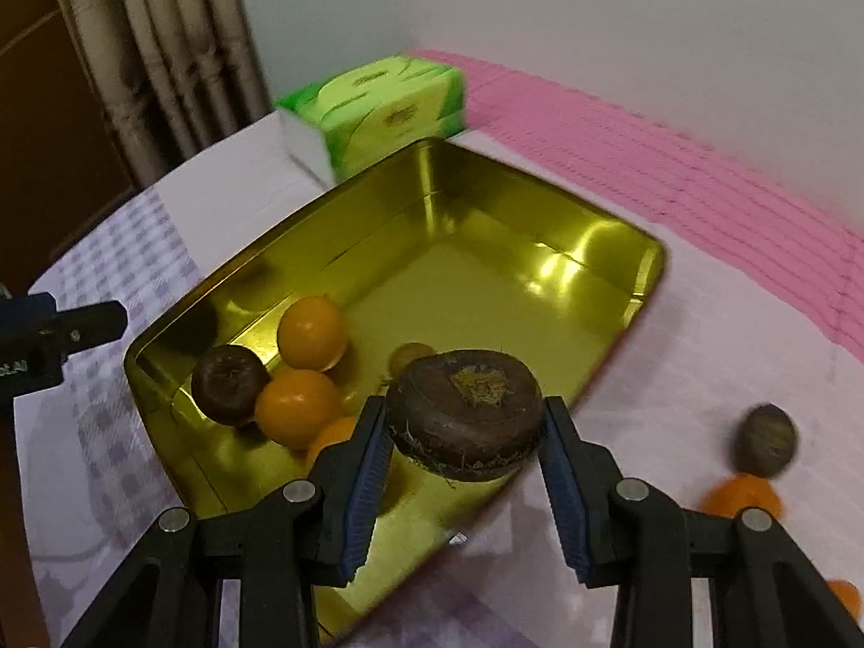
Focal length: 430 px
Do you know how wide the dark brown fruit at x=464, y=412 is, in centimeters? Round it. 4 centimeters.
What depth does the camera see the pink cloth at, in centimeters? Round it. 33 centimeters.
